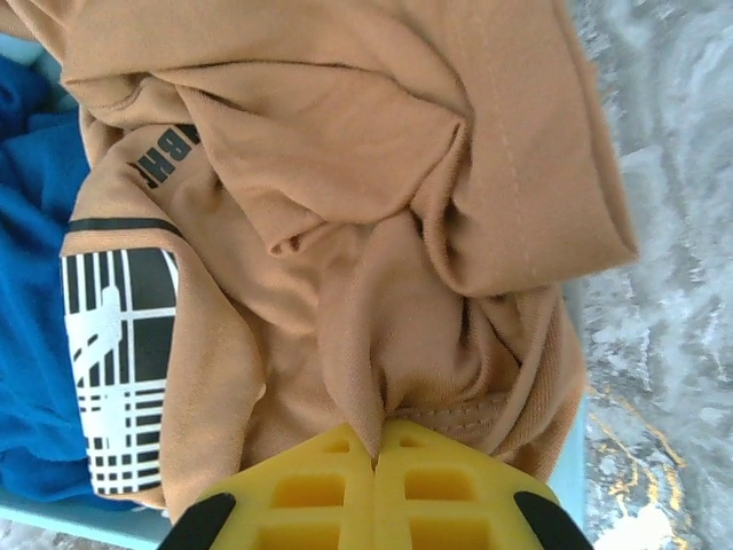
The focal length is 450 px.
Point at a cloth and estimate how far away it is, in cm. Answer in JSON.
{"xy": [393, 177], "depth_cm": 9.5}
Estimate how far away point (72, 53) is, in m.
0.10
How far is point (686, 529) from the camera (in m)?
0.17
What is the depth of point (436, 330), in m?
0.09
